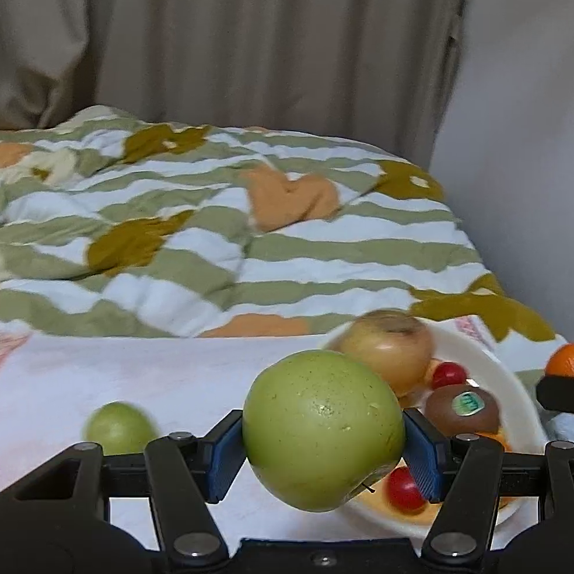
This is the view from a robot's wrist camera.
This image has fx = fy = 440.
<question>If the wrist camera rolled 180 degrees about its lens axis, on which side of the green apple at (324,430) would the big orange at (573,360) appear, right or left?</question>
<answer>left</answer>
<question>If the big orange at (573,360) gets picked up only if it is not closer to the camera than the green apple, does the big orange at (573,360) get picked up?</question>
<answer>yes</answer>
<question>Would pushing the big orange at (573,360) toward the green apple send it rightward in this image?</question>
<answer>no</answer>
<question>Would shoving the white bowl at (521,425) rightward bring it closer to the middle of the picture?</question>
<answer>no</answer>
